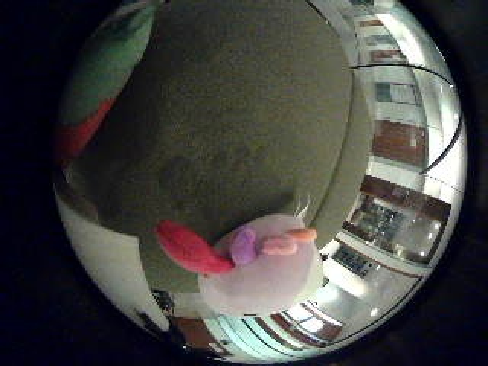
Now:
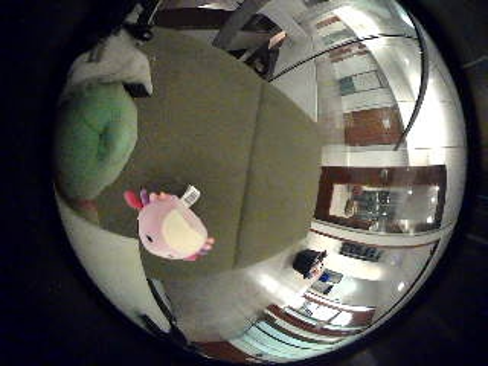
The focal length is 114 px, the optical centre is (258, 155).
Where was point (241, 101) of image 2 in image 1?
[340, 80]
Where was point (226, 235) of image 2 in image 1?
hidden
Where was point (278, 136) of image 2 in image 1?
[352, 132]
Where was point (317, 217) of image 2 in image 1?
hidden
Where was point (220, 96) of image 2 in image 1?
[327, 64]
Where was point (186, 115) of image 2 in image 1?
[299, 67]
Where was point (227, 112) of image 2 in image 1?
[332, 87]
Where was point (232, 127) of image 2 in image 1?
[333, 108]
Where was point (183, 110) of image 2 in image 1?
[295, 58]
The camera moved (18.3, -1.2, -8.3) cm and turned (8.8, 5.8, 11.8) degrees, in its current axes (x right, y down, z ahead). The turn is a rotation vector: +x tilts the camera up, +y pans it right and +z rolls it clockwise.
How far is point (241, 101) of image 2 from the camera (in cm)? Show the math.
Match in image 1: (340, 80)
Lens distortion: too large to triangulate
Depth ≈ 32.3 cm
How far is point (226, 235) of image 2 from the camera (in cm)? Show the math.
Match in image 1: hidden, so can't triangulate
Depth ≈ 28.0 cm
